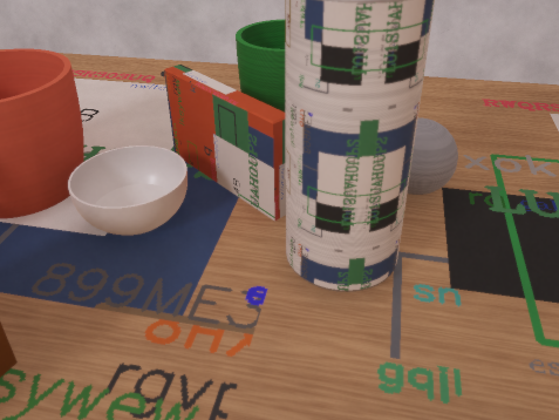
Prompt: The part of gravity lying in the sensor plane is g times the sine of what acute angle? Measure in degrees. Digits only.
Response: 54

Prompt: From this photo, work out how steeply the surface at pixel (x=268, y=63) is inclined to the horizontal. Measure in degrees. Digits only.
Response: 89

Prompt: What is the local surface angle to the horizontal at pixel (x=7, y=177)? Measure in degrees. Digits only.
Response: 83

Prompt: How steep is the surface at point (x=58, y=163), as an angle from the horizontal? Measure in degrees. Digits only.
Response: 82

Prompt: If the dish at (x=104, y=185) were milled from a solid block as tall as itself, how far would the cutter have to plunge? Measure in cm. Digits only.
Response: 2

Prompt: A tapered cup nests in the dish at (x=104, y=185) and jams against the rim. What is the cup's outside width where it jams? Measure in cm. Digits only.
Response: 6

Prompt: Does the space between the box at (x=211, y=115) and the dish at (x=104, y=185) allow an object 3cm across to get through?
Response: nope

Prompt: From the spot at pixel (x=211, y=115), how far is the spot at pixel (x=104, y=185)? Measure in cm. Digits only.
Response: 7

